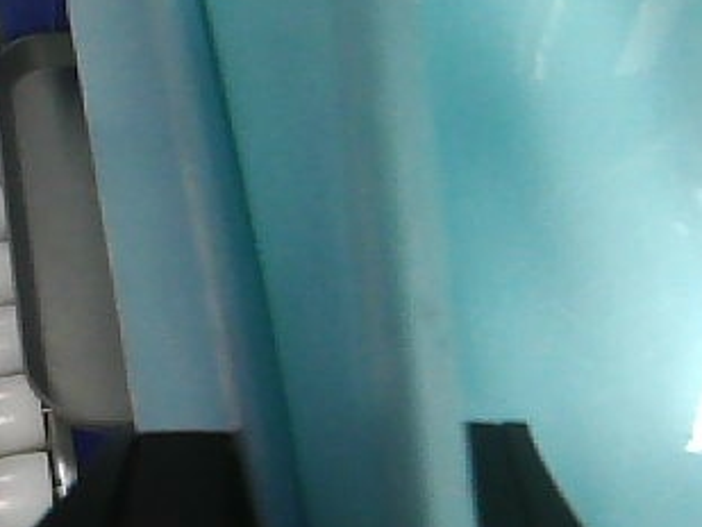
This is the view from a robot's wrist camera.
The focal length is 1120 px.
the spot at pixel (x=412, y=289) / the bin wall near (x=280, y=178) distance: 0.023 m.
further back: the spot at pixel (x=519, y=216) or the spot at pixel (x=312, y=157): The spot at pixel (x=519, y=216).
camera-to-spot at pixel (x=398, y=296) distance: 0.080 m.
